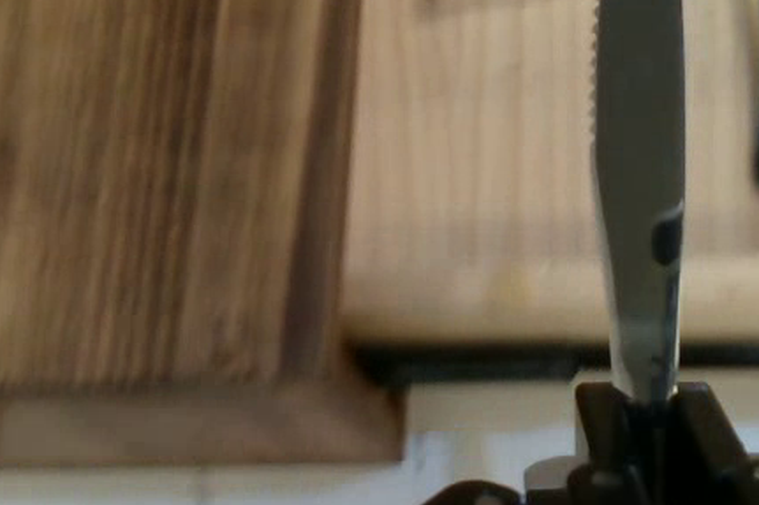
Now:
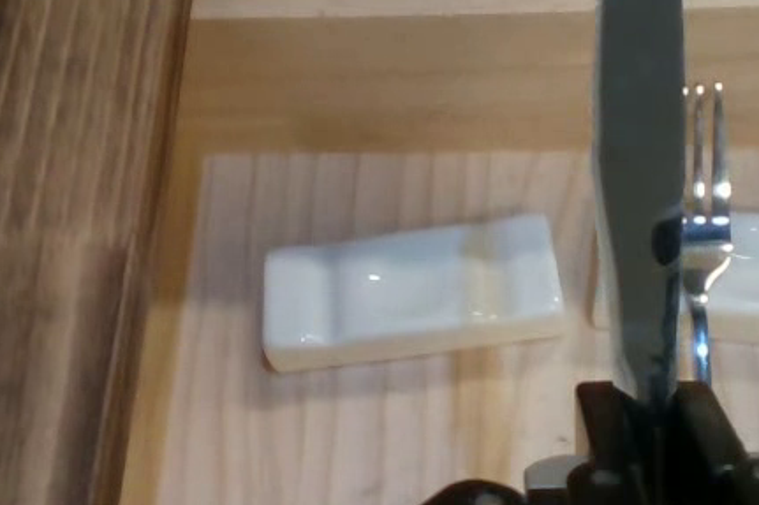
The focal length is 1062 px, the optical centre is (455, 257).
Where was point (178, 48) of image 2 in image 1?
out of view
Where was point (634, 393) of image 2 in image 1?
on the gripper
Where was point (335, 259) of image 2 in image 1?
out of view
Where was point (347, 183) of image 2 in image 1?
out of view
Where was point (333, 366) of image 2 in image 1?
out of view
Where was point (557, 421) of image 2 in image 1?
hidden
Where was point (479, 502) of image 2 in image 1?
on the gripper
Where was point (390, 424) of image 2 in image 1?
[527, 22]
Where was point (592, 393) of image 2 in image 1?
on the gripper
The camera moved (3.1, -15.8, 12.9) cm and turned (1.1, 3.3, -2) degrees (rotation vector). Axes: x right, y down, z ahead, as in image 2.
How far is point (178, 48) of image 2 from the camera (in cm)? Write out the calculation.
Match in image 1: out of view, so can't triangulate
Estimated depth ~ 31.8 cm
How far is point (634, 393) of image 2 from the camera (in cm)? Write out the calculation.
Match in image 1: it moves with the camera, so can't triangulate
Estimated depth ~ 17.2 cm
